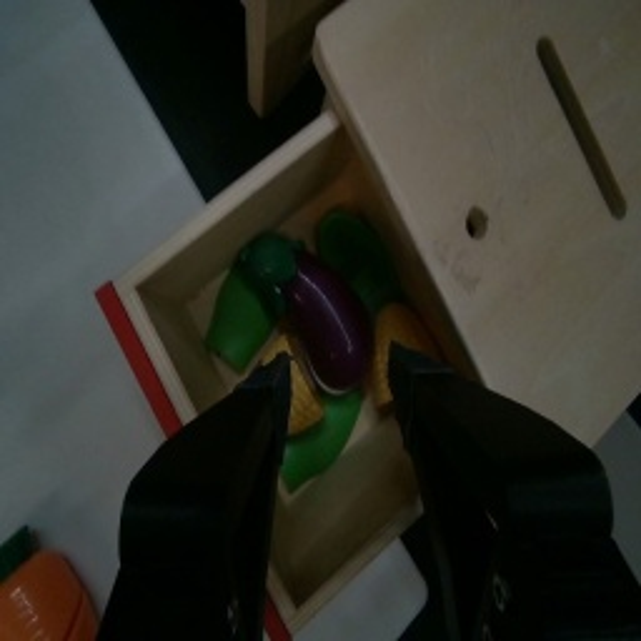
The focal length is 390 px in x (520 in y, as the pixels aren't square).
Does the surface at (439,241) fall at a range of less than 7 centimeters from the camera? no
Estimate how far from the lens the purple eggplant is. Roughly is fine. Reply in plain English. Maybe 21 centimeters.
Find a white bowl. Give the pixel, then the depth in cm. There isn't a white bowl in this view.
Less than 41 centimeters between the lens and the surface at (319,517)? yes
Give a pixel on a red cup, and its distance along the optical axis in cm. I can't tell, because I don't see any red cup.
